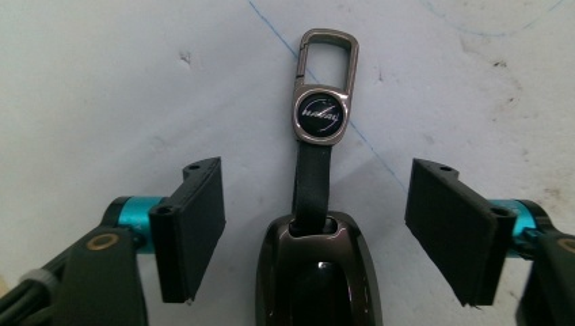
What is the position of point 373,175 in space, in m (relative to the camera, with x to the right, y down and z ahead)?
(0.032, 0.005, 0.110)

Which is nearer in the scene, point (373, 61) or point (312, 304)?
point (312, 304)

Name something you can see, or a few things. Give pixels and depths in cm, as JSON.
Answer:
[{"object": "metal clip", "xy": [326, 82], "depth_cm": 11.1}, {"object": "dark glossy key fob", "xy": [315, 270], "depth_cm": 9.1}]

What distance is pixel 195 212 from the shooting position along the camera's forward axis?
0.233 feet

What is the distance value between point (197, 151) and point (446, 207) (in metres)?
0.083

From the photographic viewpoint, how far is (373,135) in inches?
4.37

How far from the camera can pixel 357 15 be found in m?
0.112

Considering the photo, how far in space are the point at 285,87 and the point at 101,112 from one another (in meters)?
0.069

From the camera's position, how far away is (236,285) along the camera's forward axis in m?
0.108

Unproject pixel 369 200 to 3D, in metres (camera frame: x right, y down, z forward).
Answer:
(0.031, 0.014, 0.110)

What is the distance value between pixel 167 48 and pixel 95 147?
4.5 cm

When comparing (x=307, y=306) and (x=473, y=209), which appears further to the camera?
(x=307, y=306)

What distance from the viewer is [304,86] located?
102 mm

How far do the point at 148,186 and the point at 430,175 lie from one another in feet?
0.310

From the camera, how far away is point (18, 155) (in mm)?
106

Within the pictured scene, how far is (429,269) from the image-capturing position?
0.110 m

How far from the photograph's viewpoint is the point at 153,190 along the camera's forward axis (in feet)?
0.353
